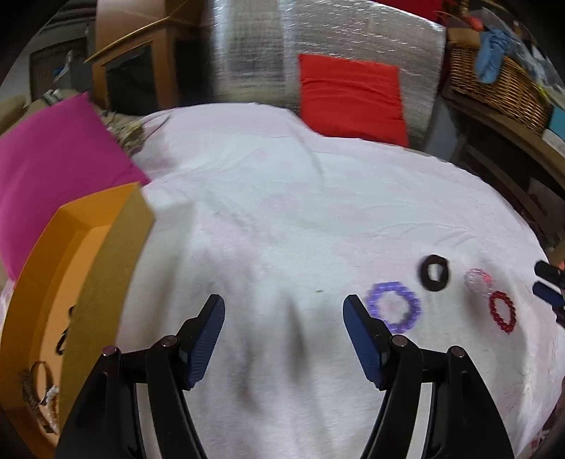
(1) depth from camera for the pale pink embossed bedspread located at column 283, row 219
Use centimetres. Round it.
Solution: Looks like 27 centimeters.
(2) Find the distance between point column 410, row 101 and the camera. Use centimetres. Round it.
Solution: The depth is 67 centimeters.
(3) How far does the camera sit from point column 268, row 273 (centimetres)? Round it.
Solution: Looks like 21 centimeters.
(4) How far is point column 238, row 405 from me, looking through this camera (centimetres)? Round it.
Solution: Looks like 13 centimeters.
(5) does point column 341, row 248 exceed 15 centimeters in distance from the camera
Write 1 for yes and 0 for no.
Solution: 1
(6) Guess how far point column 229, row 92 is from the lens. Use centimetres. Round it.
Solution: It's about 76 centimeters away.
